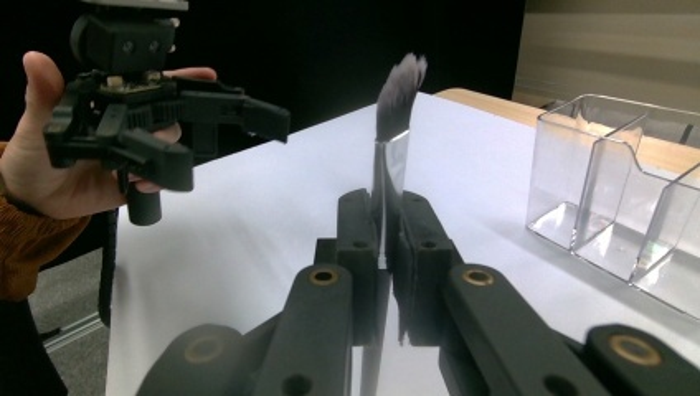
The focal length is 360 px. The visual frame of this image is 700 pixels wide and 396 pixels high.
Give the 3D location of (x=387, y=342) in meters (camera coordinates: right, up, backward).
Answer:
(0.025, -0.097, -0.238)

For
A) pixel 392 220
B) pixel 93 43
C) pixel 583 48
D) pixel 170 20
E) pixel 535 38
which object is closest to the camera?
pixel 392 220

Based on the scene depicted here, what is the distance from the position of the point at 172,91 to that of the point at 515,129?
394 mm

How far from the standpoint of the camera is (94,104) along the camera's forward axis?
8.46 inches

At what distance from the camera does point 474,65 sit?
1185mm

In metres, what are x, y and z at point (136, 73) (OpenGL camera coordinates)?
(-0.141, 0.082, -0.236)

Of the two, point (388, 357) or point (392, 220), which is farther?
point (388, 357)

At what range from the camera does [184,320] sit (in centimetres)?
28.3

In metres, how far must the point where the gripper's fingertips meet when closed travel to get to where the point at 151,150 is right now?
0.124

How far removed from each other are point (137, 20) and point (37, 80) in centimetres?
6.8

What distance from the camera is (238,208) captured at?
1.341 ft

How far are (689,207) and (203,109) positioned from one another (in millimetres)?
301

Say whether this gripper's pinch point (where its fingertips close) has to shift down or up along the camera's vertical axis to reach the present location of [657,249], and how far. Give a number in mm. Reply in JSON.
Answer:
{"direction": "down", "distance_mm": 26}

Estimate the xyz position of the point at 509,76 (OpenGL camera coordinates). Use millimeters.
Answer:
(585, 440, -1305)

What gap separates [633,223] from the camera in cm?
22.1

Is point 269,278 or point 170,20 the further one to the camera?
point 269,278

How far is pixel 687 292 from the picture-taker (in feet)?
0.694

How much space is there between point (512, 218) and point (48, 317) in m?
1.623

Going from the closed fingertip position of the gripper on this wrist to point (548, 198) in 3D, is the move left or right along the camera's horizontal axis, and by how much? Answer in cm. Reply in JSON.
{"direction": "right", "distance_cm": 14.3}

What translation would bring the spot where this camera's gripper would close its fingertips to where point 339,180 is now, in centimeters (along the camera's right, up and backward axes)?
(-2.1, 2.6, -30.9)

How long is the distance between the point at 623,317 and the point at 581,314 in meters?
0.023

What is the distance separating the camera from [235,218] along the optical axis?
39.2cm

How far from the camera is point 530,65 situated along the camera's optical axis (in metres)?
1.522

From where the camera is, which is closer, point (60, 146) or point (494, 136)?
point (60, 146)

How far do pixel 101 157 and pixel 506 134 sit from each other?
1.387ft

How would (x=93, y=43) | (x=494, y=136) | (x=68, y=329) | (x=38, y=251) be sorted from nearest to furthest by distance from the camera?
1. (x=93, y=43)
2. (x=38, y=251)
3. (x=494, y=136)
4. (x=68, y=329)

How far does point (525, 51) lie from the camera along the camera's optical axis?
1513mm
